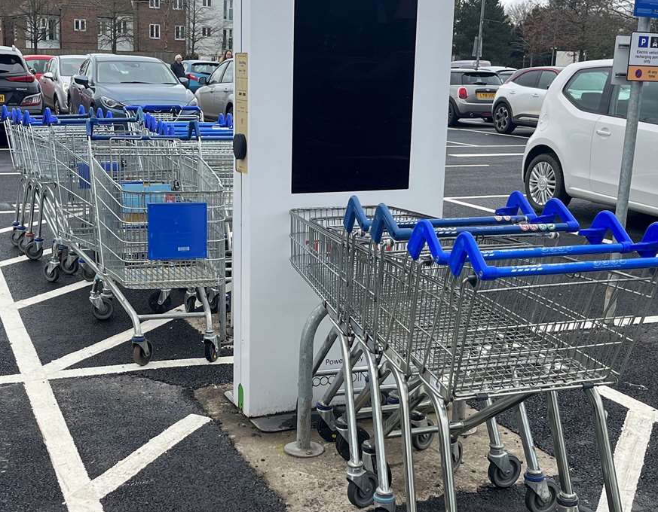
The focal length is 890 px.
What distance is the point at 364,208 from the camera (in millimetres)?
4283

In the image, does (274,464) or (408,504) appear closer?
(408,504)

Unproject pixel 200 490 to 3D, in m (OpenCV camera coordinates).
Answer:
(-0.53, 0.97, 3.75)

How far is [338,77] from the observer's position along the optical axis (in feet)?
13.4

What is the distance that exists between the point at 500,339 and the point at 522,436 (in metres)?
0.68

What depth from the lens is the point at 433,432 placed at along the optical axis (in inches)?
156

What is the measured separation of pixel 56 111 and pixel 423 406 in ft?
55.7

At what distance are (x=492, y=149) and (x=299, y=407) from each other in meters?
14.7

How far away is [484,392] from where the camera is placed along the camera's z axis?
113 inches

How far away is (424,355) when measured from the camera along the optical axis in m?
3.04

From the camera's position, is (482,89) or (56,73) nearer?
(56,73)

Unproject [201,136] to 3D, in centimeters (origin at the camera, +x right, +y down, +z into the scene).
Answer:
(-96, -90, 677)

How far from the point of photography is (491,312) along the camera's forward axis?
322 centimetres

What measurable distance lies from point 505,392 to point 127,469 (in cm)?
186

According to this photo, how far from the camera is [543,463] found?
408 centimetres

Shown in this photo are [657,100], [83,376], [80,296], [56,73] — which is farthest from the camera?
[56,73]

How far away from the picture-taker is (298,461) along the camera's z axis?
401 centimetres

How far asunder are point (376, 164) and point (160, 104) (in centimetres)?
1051

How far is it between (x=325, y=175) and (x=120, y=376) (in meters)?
1.82

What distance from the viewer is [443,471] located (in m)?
2.95

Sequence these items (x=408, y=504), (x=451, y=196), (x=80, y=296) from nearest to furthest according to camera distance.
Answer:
(x=408, y=504), (x=80, y=296), (x=451, y=196)

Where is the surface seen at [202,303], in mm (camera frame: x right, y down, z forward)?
(-810, 302, 5778)

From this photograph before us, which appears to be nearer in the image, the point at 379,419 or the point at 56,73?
the point at 379,419
